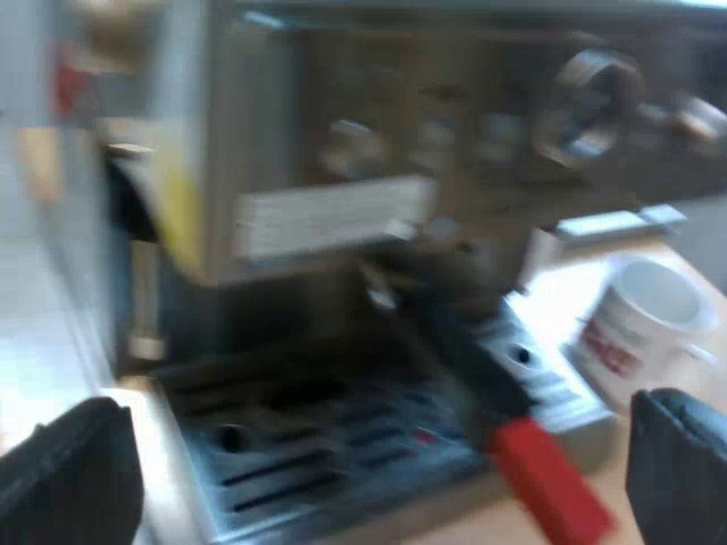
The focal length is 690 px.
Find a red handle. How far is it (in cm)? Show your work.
Pixel: (534, 464)
Edge pixels: (524, 501), (572, 466)
Apparent size = √((572 − 524)² + (501 − 466)²) = 59 px
Real size ≈ 2.2 cm
Depth = focal length × real size ÷ apparent size = 690 × 2.2 ÷ 59 = 25.7 cm
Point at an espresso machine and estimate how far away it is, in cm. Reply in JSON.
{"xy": [334, 144], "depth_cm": 20.9}
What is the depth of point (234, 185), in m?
0.203
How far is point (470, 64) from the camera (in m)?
0.217
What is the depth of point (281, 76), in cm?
18.5
